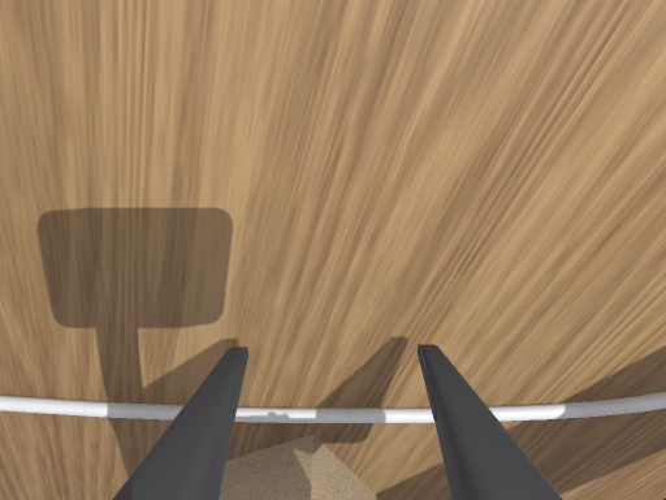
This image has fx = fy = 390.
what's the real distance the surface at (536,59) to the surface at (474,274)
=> 7 cm.
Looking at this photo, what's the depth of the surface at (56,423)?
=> 20 cm.
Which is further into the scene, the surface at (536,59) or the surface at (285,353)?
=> The surface at (285,353).
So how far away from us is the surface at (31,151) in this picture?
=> 12 cm.
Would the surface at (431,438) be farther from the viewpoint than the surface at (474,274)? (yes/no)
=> Yes.
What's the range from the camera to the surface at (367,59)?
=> 10 cm.
